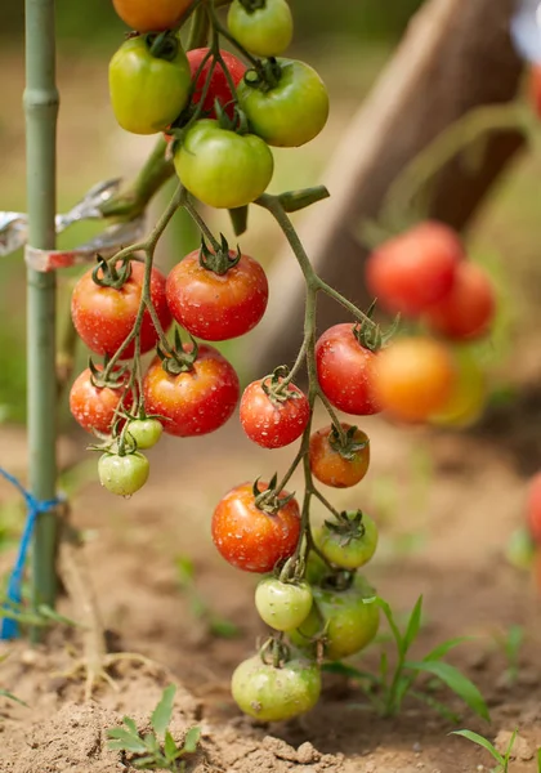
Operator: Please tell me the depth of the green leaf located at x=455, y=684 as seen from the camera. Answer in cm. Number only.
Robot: 69.1
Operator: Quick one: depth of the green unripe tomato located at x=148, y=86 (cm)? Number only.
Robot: 55.6
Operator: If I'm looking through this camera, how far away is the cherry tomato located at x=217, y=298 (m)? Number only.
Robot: 0.577
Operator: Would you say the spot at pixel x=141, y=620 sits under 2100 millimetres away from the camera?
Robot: Yep
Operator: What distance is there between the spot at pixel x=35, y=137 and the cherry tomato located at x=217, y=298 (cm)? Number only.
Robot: 15.9
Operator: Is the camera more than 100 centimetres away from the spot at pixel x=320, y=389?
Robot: Nope
